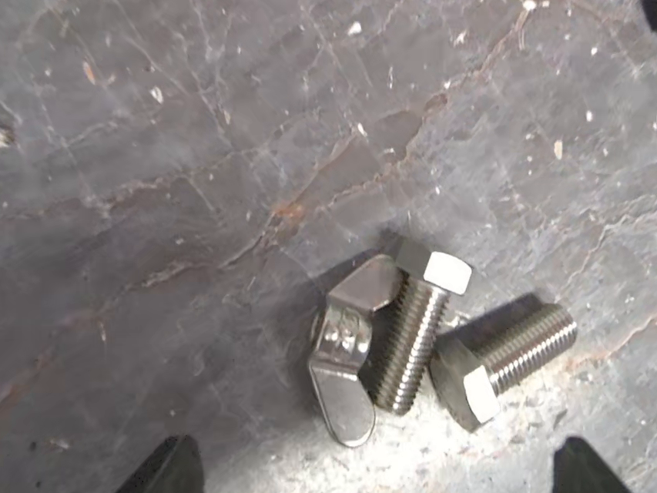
Tell me the distance between the camera and the silver wing nut at (343, 359). Answer in millimeters.
Along the camera's viewing axis, the silver wing nut at (343, 359) is 163 millimetres out.
What is the distance between the camera and the surface at (286, 366)? Answer in millimeters.
The range from the camera to the surface at (286, 366) is 177 millimetres.
Tell me how far into the scene the grey stone-patterned tabletop at (22, 248) sits, measured from the camera. Answer in millimeters.
Relative to the camera, the grey stone-patterned tabletop at (22, 248) sits at a depth of 166 millimetres.
what is distance of the surface at (287, 205) to the camera
Answer in millimeters.
The camera sees the surface at (287, 205) at a depth of 176 millimetres.
Could you tell me how far apart the silver wing nut at (343, 359) and the grey stone-patterned tabletop at (22, 248) really are? Answer in millimeters.
The vector from the silver wing nut at (343, 359) to the grey stone-patterned tabletop at (22, 248) has a length of 102 millimetres.
What is the distance between the camera and the surface at (192, 332)? Answer in millimeters.
Along the camera's viewing axis, the surface at (192, 332) is 172 millimetres out.
In three-dimensional space, how far apart are the surface at (315, 209) and the surface at (192, 332)? Answer in millimeters.
The actual distance between the surface at (315, 209) and the surface at (192, 332) is close to 53 millimetres.
